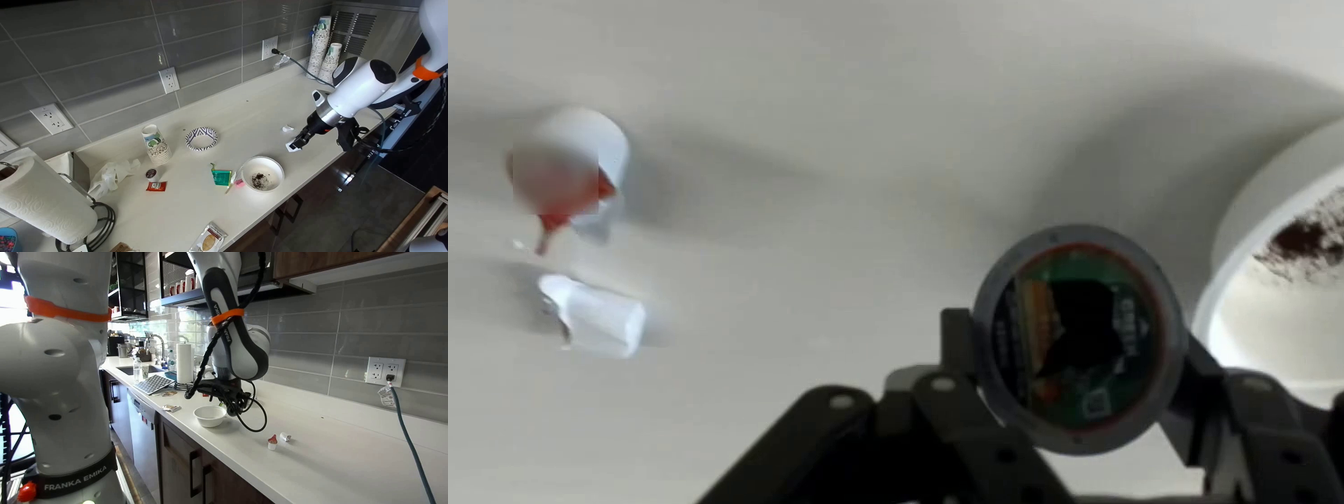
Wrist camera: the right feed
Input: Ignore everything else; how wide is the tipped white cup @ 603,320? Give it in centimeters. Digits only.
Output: 2.8
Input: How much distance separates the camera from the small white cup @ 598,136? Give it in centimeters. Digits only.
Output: 23.0
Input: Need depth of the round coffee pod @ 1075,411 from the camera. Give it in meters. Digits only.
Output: 0.145
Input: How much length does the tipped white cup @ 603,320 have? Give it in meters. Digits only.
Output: 0.042
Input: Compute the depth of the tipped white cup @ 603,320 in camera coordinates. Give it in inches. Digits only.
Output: 11.2
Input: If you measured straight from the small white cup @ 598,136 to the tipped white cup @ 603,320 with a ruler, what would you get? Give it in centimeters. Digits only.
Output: 9.1
